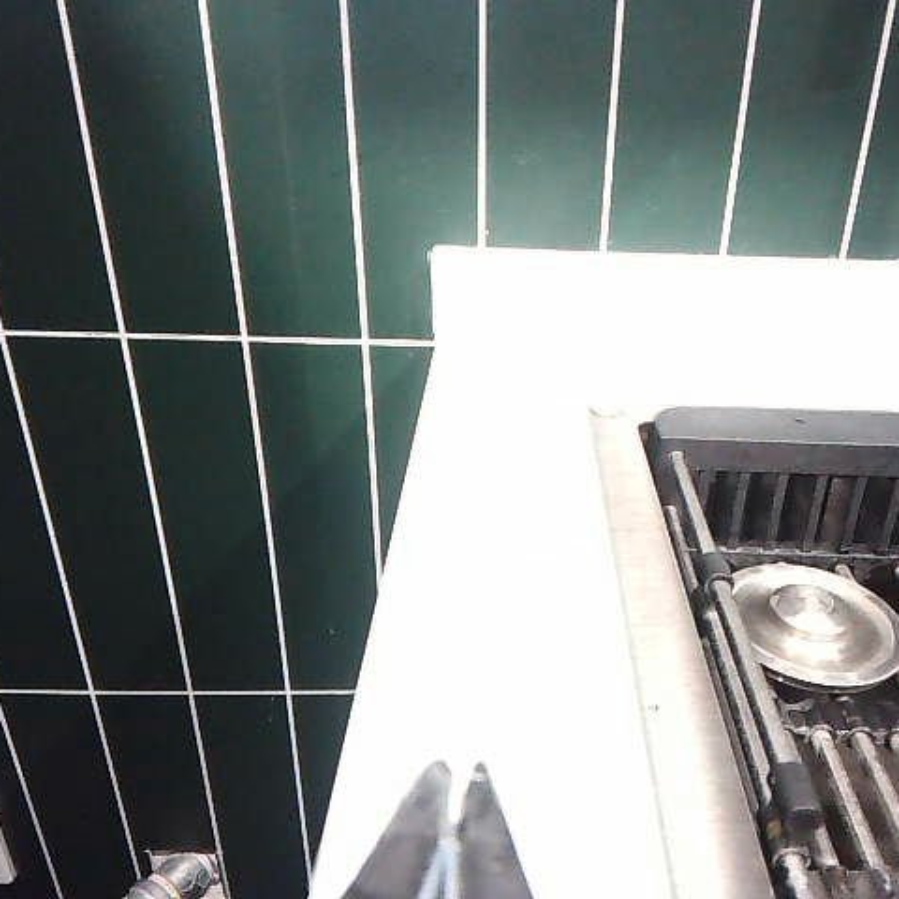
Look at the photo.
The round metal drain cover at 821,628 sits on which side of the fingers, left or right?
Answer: right
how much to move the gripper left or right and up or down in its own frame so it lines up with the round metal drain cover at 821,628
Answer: 131 millimetres right, 172 millimetres down
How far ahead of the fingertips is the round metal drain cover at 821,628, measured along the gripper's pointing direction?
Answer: around 229 millimetres
